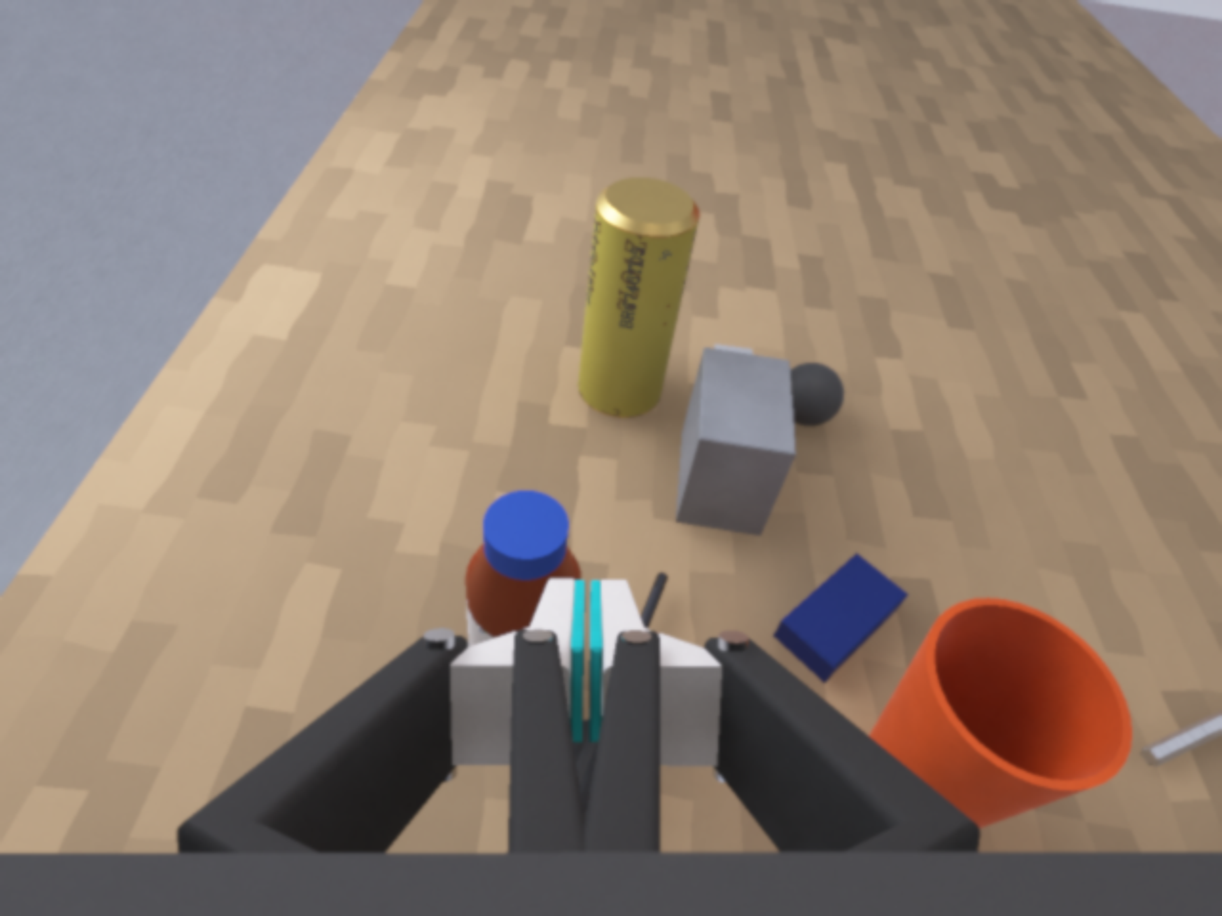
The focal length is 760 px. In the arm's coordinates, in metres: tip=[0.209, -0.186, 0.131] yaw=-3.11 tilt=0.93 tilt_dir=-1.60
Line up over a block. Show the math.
Block: at (839, 617)
Spot straight below the gripper: (545, 871)
Gap right in the image ≈ 0.137 m
Gap up in the image ≈ 0.109 m
Image right, in the arm's axes = (cos(yaw), sin(yaw)) = (cos(-3.11), sin(-3.11)) = (-1.000, -0.032)
Image up, in the arm's axes = (-sin(yaw), cos(yaw)) = (0.032, -1.000)
Move = gap right · image right + gap up · image up = 0.137 · (-1.000, -0.032) + 0.109 · (0.032, -1.000) = (-0.134, -0.113) m
Target = tip + move = (0.209, -0.186) + (-0.134, -0.113) = (0.075, -0.299) m
Length of the move = √((-0.134)² + (-0.113)²) = 0.175 m
Lined up before the move (within 0.02 m)? 0.175 ≥ 0.02, so no
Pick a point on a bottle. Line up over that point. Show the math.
Bottle: at (516, 563)
Spot straight below the gripper: (545, 871)
Gap right in the image ≈ -0.018 m
Gap up in the image ≈ 0.069 m
Image right, in the arm's axes = (cos(yaw), sin(yaw)) = (cos(-3.11), sin(-3.11)) = (-1.000, -0.032)
Image up, in the arm's axes = (-sin(yaw), cos(yaw)) = (0.032, -1.000)
Move = gap right · image right + gap up · image up = -0.018 · (-1.000, -0.032) + 0.069 · (0.032, -1.000) = (0.020, -0.068) m
Target = tip + move = (0.209, -0.186) + (0.020, -0.068) = (0.229, -0.254) m
Length of the move = √(0.020² + (-0.068)²) = 0.071 m
Lined up before the move (within 0.02 m)? 0.071 ≥ 0.02, so no
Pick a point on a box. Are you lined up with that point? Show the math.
Box: at (736, 441)
Spot straight below the gripper: (545, 871)
Gap right in the image ≈ 0.082 m
Gap up in the image ≈ 0.174 m
Image right, in the arm's axes = (cos(yaw), sin(yaw)) = (cos(-3.11), sin(-3.11)) = (-1.000, -0.032)
Image up, in the arm's axes = (-sin(yaw), cos(yaw)) = (0.032, -1.000)
Move = gap right · image right + gap up · image up = 0.082 · (-1.000, -0.032) + 0.174 · (0.032, -1.000) = (-0.076, -0.177) m
Target = tip + move = (0.209, -0.186) + (-0.076, -0.177) = (0.133, -0.363) m
Length of the move = √((-0.076)² + (-0.177)²) = 0.193 m
Lined up (within 0.02 m)? 0.193 ≥ 0.02, so no
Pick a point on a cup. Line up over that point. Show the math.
Cup: at (1009, 708)
Spot straight below the gripper: (545, 871)
Gap right in the image ≈ 0.182 m
Gap up in the image ≈ 0.049 m
Image right, in the arm's axes = (cos(yaw), sin(yaw)) = (cos(-3.11), sin(-3.11)) = (-1.000, -0.032)
Image up, in the arm's axes = (-sin(yaw), cos(yaw)) = (0.032, -1.000)
Move = gap right · image right + gap up · image up = 0.182 · (-1.000, -0.032) + 0.049 · (0.032, -1.000) = (-0.180, -0.055) m
Target = tip + move = (0.209, -0.186) + (-0.180, -0.055) = (0.029, -0.241) m
Length of the move = √((-0.180)² + (-0.055)²) = 0.188 m
Lined up before the move (within 0.02 m)? 0.188 ≥ 0.02, so no
